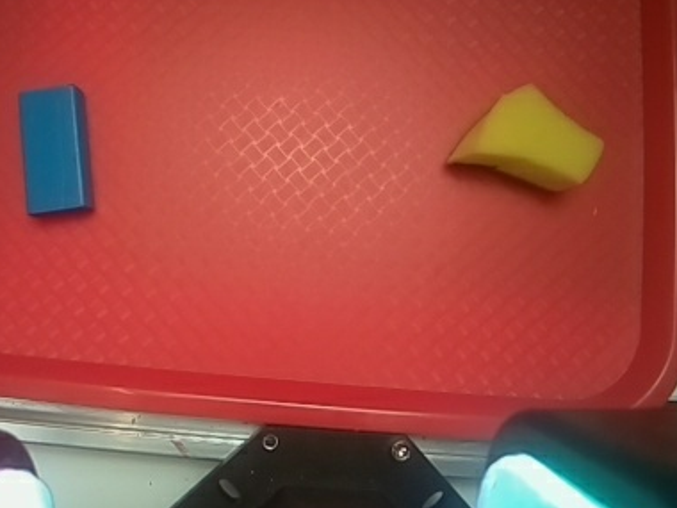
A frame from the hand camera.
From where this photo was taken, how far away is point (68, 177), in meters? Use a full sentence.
From the viewpoint of this photo, point (68, 177) is 0.265 meters away.
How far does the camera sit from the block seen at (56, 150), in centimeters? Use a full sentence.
The z-distance from the camera to the block seen at (56, 150) is 26.6 centimeters.
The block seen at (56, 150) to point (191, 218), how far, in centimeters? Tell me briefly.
Straight-line distance, the block seen at (56, 150) to point (191, 218): 7.3 centimeters.
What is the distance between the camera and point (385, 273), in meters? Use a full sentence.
The depth of point (385, 273) is 0.296 meters.
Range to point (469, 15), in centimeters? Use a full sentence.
Seen from the camera, point (469, 15) lies at a depth of 31.3 centimeters.
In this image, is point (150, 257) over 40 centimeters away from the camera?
No.
